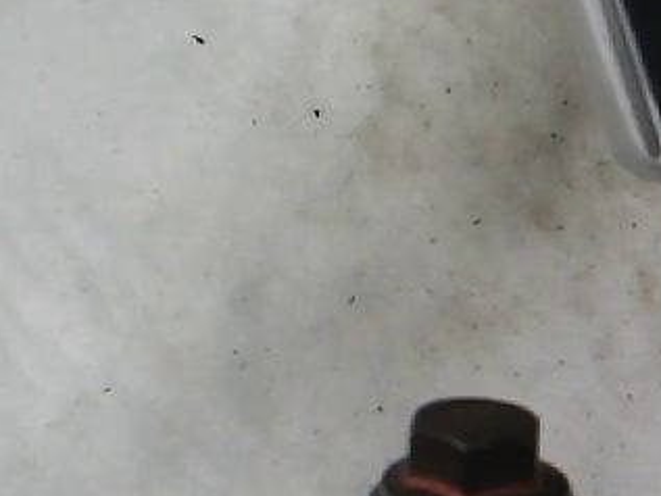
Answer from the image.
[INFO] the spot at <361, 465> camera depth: 24 centimeters
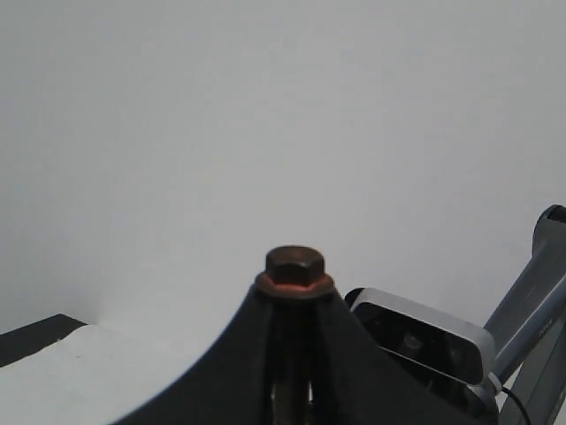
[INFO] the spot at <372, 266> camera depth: 67 centimeters
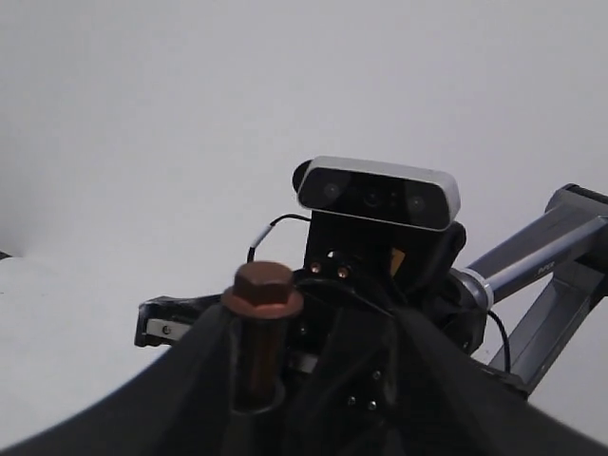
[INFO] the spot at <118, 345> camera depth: 65 centimeters
